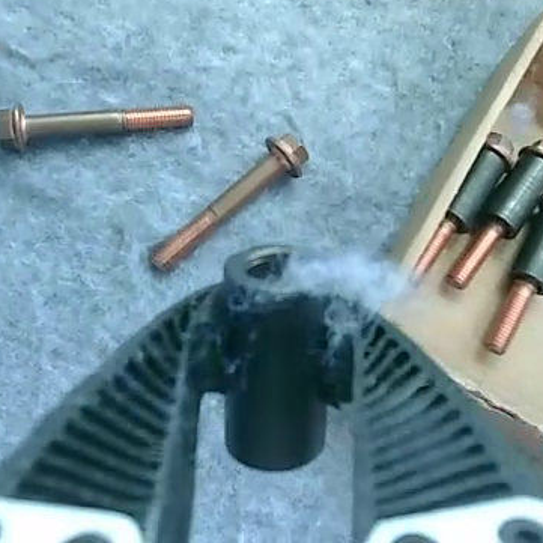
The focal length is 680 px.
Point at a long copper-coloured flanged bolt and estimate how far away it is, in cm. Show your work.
Pixel: (288, 155)
Edges: (168, 270), (299, 141)
Size in pixels = √((299 − 168)² + (270 − 141)²) = 184 px
True size ≈ 7.3 cm
Distance = focal length × true size / size in pixels = 680 × 7.3 / 184 = 27.0 cm
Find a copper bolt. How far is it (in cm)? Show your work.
Pixel: (509, 318)
Edges: (491, 351), (527, 282)
Size in pixels = √((527 − 491)² + (351 − 282)²) = 78 px
True size ≈ 3.2 cm
Distance = focal length × true size / size in pixels = 680 × 3.2 / 78 = 27.9 cm
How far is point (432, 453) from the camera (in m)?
0.087
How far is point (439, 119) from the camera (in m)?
0.306
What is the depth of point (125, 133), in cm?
27.5
